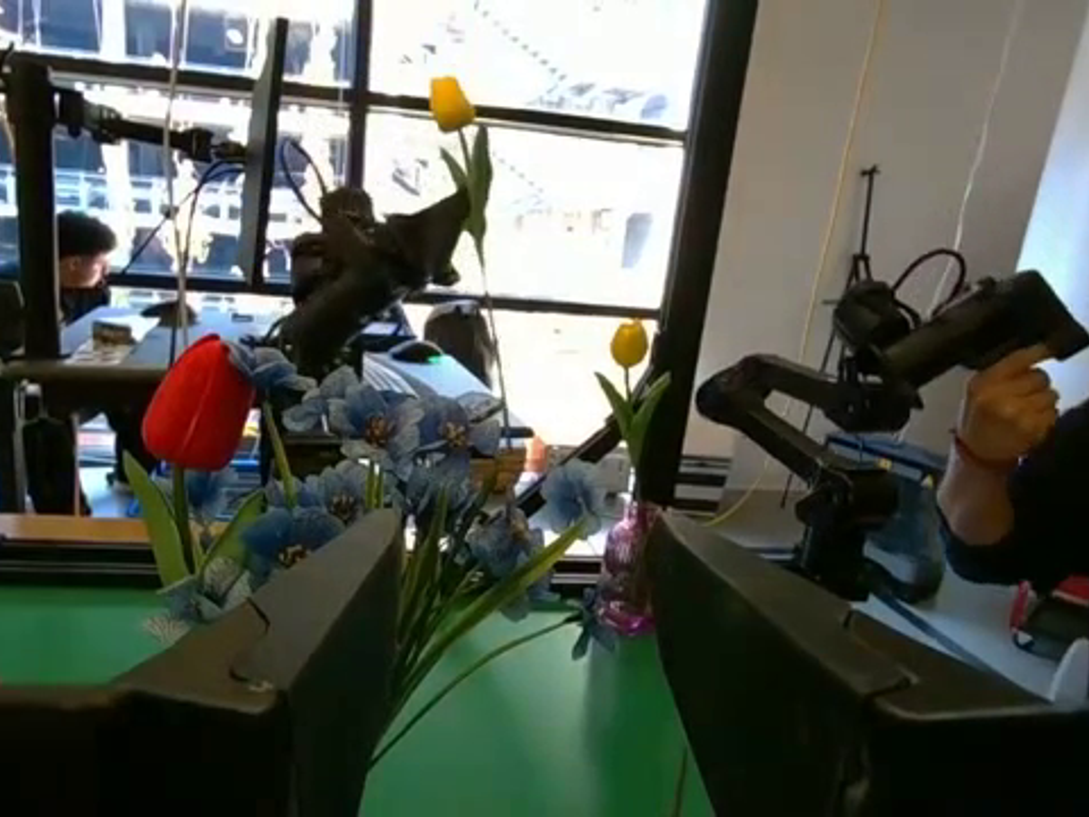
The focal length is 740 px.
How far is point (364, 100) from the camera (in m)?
3.269
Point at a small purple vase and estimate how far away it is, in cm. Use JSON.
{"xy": [625, 604], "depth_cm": 76.3}
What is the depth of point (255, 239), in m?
1.151
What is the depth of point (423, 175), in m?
3.353
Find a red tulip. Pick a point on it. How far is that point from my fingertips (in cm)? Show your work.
Where the fingertips would meet: at (530, 543), depth ≈ 11.0 cm
Red tulip: at (196, 418), depth ≈ 24.5 cm
Ahead = object depth - fingertip depth = 24.5 - 11.0 = 13.5 cm
Right of the fingertips ≈ -9.9 cm
Down from the fingertips ≈ -1.8 cm
Distance = √(ahead² + right² + down²) = √(13.5² + (-9.9)² + (-1.8)²) = 16.8 cm
